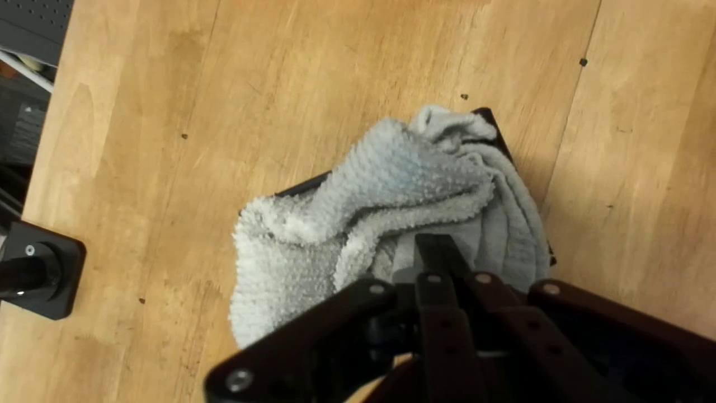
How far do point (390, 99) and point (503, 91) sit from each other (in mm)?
88

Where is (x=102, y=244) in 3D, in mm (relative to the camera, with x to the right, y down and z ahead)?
(-243, 38, 388)

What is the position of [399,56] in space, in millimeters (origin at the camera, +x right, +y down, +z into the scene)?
(33, -120, 336)

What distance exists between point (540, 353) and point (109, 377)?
0.426 m

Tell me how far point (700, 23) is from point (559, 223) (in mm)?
171

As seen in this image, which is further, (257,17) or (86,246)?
(86,246)

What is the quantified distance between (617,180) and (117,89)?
0.436 meters

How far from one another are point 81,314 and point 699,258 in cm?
52.0

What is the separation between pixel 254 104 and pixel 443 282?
0.291m

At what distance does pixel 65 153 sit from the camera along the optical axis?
398 millimetres

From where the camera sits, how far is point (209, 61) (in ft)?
1.213

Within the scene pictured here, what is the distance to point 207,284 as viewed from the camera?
0.366 metres

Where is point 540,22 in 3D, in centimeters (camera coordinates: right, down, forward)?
(13.9, -13.9, 31.5)

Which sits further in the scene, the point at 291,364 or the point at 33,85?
the point at 33,85

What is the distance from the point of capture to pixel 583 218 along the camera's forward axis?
0.306 metres

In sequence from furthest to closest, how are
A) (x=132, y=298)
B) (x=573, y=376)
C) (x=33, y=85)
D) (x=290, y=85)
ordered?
(x=33, y=85) → (x=132, y=298) → (x=290, y=85) → (x=573, y=376)

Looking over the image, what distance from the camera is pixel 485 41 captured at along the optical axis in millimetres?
323

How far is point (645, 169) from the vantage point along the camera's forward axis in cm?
29.8

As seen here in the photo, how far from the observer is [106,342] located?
0.385 m

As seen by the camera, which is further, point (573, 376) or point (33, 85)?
point (33, 85)

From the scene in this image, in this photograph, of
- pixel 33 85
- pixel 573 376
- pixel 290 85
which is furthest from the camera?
pixel 33 85

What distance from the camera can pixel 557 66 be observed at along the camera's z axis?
311mm

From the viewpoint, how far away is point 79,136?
396 mm
